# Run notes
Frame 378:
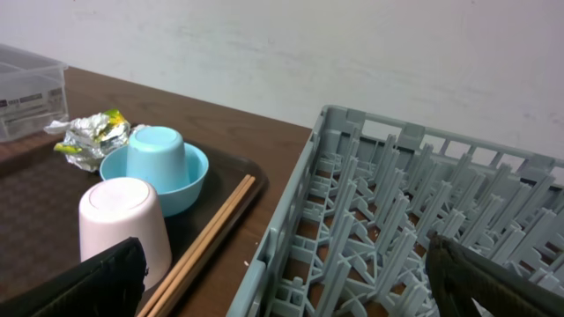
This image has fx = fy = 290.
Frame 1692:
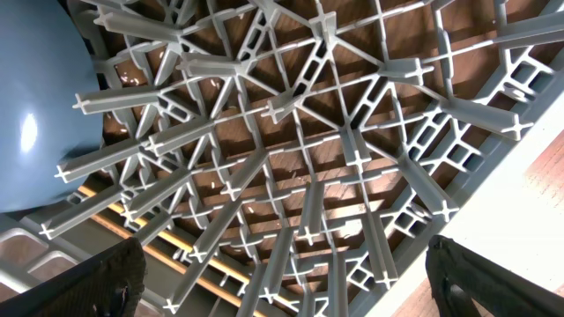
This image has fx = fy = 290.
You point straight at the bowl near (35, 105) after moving 15.4 cm left and 2.7 cm up.
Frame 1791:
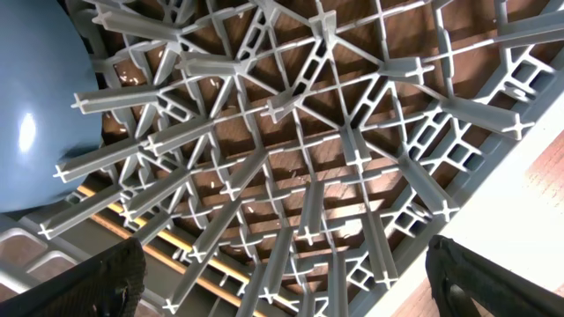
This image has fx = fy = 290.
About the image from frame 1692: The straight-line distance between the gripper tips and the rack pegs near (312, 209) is 12.5 cm.
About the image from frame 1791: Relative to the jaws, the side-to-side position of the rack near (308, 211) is 2.1 cm right.
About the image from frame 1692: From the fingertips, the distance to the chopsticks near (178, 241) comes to 21.0 cm.
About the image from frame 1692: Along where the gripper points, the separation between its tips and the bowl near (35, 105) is 10.3 cm.
